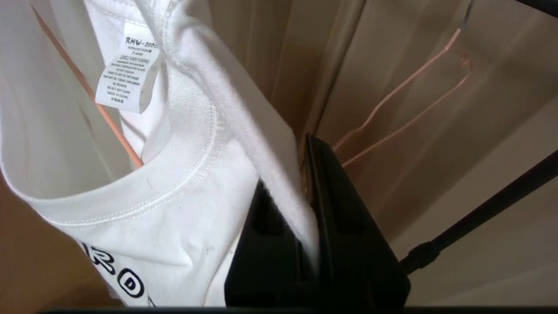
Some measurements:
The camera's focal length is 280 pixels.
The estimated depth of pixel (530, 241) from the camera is six hundred ten millimetres.
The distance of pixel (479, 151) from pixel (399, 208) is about three hundred seventeen millimetres.
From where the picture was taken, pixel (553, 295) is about six hundred twenty-four millimetres away.
